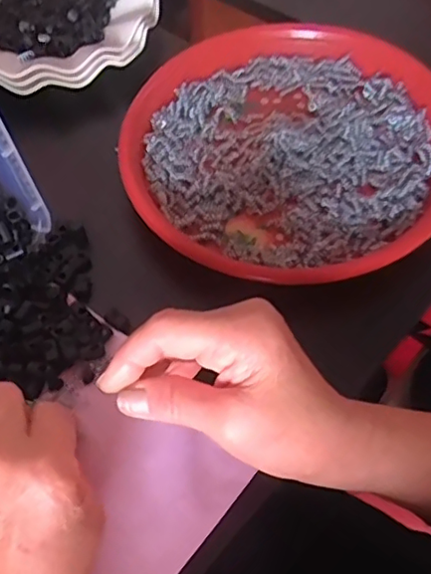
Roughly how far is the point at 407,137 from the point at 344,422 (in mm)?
267

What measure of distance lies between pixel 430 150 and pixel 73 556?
37.4 cm

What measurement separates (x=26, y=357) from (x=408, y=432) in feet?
0.74

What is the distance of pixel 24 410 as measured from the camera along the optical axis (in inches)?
11.67

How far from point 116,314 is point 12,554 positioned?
17.8 centimetres

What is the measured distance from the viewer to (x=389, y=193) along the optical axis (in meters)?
0.44

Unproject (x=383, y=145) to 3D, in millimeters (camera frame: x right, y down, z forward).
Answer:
(122, -100, 464)

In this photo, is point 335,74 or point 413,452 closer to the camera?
point 413,452

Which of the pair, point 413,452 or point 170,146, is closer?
point 413,452

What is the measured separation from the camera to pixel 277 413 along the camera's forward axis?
265mm

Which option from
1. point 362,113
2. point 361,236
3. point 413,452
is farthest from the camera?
point 362,113

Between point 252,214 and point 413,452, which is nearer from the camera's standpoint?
point 413,452

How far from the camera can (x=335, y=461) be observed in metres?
0.28

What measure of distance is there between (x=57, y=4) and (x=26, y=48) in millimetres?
52

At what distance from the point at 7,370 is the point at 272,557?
1.103 feet

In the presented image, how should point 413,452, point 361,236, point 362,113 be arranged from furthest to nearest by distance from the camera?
point 362,113, point 361,236, point 413,452

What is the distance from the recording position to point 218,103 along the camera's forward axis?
496 millimetres

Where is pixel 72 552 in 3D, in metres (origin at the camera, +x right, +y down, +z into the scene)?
(-0.067, 0.124, 0.257)

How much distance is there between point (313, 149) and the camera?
45.4cm

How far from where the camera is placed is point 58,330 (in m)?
0.37

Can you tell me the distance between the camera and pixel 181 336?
0.908 ft

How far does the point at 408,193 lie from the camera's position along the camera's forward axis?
17.12 inches

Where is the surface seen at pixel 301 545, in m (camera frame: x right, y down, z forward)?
(0.082, 0.248, 0.543)
